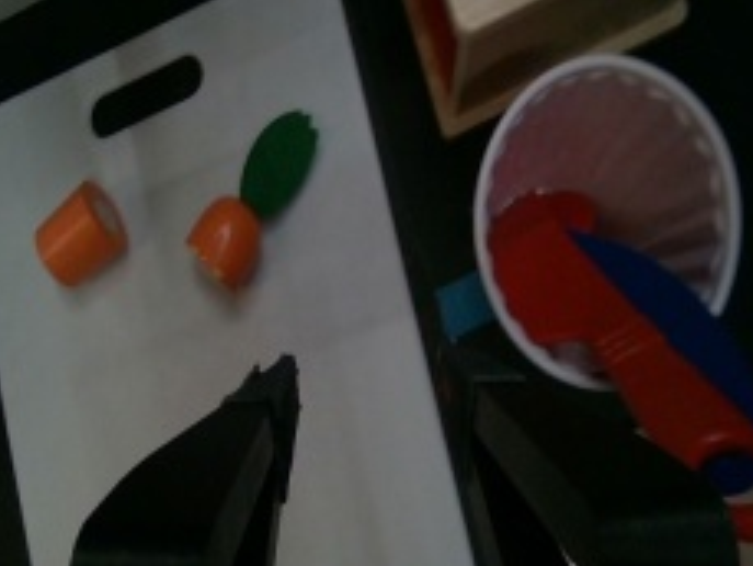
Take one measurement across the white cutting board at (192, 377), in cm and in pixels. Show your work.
True size ~ 28.5 cm
Opposite edges: (8, 421), (411, 326)
Size in pixels = sqrt((411 - 8)**2 + (421 - 326)**2) = 414 px
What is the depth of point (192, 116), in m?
0.365
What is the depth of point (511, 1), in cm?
24.7
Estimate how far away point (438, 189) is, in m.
0.336
